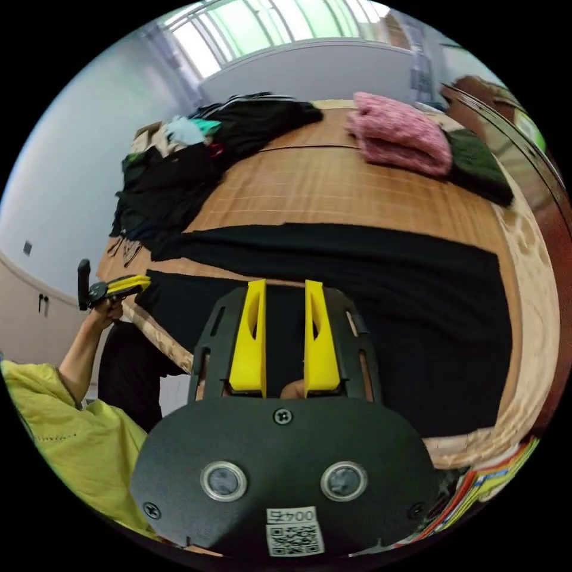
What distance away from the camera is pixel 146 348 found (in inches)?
16.78

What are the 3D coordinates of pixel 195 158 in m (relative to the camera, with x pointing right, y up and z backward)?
(-0.366, 0.515, -0.472)

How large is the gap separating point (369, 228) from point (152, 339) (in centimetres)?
71.5

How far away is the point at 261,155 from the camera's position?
590 mm

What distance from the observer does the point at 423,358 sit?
0.222 metres

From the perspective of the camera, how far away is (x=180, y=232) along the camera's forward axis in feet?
1.776

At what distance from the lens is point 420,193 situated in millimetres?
349

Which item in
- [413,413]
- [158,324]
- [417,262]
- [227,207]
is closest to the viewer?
[413,413]

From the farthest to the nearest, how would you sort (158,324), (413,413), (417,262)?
(158,324) → (417,262) → (413,413)

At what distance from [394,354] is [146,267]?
34.27 inches

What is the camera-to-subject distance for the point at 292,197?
0.445 metres

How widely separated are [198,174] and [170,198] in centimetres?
15.0

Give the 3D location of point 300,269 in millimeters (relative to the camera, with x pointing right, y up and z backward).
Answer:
(25, 41, -340)

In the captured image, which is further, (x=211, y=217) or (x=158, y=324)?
(x=211, y=217)

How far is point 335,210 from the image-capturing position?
0.392m

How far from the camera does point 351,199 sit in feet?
1.285

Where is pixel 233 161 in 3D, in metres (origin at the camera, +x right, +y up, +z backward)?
(-0.257, 0.595, -0.615)

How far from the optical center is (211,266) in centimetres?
43.1

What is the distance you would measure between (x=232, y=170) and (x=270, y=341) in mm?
727

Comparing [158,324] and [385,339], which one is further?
[158,324]

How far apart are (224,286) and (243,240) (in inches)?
5.10

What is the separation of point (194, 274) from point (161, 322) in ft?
0.603

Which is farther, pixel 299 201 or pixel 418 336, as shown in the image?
pixel 299 201
